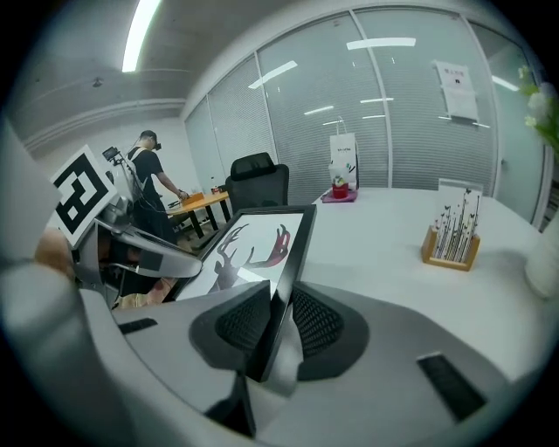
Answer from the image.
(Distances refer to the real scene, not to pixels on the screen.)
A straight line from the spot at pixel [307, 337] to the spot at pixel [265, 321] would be 3.6 centimetres long.
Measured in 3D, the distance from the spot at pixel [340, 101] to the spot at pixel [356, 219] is 113.9 centimetres.
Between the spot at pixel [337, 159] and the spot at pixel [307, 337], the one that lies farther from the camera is the spot at pixel [337, 159].
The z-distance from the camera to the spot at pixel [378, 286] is 15.7 centimetres.
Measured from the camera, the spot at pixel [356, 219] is 35.7 centimetres away.
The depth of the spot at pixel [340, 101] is 84.3 centimetres.
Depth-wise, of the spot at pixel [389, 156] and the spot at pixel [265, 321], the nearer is the spot at pixel [265, 321].
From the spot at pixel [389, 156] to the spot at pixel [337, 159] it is 65.4 centimetres.
